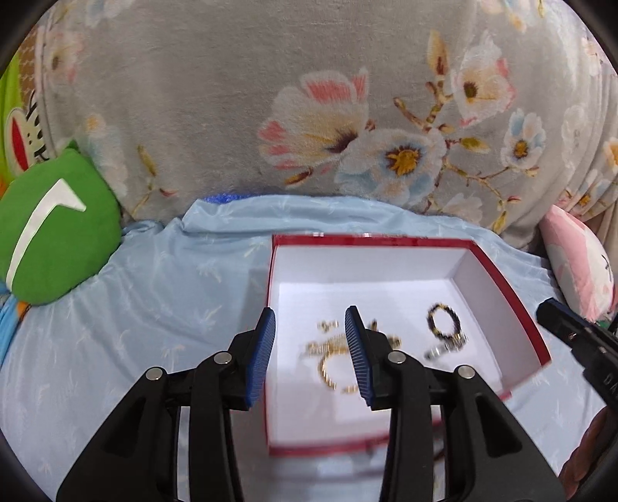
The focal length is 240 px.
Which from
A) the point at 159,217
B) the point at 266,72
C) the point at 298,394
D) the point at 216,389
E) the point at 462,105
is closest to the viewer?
the point at 216,389

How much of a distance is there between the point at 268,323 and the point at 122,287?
355mm

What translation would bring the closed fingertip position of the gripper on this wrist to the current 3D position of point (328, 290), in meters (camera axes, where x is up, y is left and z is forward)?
(-0.025, -0.029, 0.222)

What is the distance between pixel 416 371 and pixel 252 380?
5.5cm

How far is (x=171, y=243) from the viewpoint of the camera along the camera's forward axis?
373mm

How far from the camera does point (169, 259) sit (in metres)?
0.348

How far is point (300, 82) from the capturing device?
0.286 metres

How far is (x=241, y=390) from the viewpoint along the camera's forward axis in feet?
0.213

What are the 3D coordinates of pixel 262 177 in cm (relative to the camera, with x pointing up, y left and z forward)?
(13.5, 8.6, 41.7)

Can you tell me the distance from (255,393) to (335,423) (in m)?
0.193

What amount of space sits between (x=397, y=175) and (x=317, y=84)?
22.6 centimetres

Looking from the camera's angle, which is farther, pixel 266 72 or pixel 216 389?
pixel 266 72

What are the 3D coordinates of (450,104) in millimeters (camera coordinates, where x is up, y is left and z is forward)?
(252, -244, 300)

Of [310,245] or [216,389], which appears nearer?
[216,389]

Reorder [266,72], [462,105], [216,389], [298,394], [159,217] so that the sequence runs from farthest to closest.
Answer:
[159,217] > [462,105] > [266,72] > [298,394] > [216,389]

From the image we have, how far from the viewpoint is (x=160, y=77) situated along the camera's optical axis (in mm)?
240

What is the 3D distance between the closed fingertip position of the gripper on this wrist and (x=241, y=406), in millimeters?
73

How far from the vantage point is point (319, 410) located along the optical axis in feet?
0.697

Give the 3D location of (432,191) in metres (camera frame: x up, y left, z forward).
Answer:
(0.129, -0.266, 0.455)

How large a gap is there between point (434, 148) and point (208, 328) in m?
0.481

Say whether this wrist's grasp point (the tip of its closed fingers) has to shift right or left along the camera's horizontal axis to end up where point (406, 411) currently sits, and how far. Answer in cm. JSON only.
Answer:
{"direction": "right", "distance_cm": 2.7}

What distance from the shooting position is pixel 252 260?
0.383 m

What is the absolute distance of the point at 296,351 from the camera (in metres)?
0.269

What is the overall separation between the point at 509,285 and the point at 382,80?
35.8cm

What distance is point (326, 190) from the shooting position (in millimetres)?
449

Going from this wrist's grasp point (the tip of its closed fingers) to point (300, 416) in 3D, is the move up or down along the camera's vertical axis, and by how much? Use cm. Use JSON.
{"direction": "down", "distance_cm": 14.0}

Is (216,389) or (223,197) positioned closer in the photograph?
(216,389)
